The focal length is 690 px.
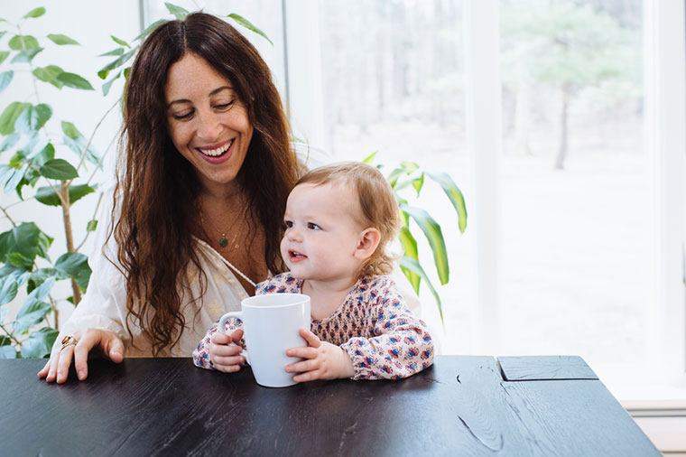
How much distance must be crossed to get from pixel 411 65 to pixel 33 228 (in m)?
1.39

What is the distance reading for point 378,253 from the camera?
4.00ft

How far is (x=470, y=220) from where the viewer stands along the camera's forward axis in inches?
96.0

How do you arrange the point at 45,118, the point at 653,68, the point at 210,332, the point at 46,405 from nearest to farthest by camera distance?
1. the point at 46,405
2. the point at 210,332
3. the point at 45,118
4. the point at 653,68

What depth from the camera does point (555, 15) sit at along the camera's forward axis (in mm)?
2428

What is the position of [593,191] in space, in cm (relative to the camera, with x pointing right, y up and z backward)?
(91, 14, -252)

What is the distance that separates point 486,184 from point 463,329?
549mm

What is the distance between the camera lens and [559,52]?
2.45 meters

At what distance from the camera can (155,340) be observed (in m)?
1.44

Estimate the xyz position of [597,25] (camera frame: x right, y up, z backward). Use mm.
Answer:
(889, 709, -2426)

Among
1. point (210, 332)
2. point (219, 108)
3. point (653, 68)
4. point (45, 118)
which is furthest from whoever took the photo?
point (653, 68)

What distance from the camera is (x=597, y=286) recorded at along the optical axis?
8.47 feet

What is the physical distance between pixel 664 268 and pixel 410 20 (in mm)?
1229

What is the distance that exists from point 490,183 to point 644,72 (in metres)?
0.66

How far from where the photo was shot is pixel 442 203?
2535mm

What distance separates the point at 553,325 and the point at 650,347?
34 centimetres

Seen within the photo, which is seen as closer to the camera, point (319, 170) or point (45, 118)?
point (319, 170)

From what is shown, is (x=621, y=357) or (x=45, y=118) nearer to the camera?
(x=45, y=118)

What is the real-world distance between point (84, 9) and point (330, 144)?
3.24ft

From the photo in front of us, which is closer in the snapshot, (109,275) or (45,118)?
(109,275)

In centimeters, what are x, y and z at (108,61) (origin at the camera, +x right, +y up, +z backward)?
(-84, 59, -248)

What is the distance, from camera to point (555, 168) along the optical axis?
2.51 meters

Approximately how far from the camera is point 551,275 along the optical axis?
2.58 meters
